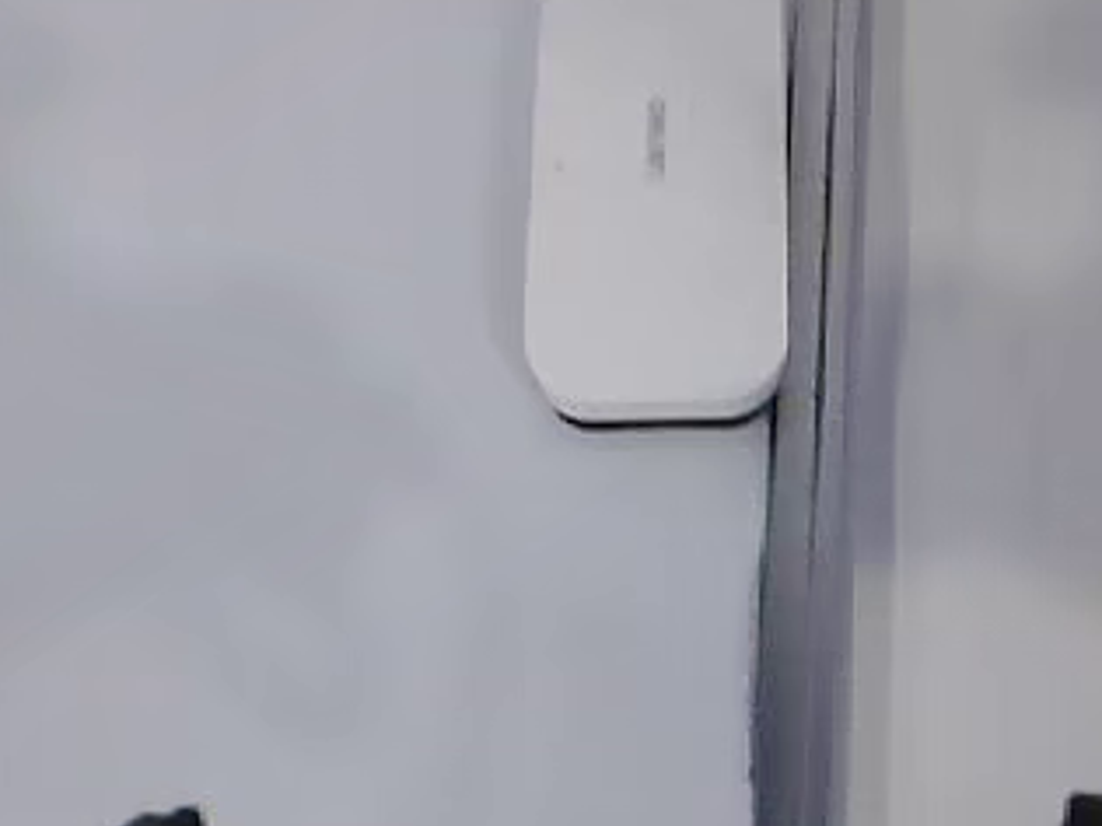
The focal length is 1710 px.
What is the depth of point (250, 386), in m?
0.424
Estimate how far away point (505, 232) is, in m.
0.438
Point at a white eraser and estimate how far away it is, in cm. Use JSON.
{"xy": [655, 183], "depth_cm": 40.2}
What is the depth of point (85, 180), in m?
0.454
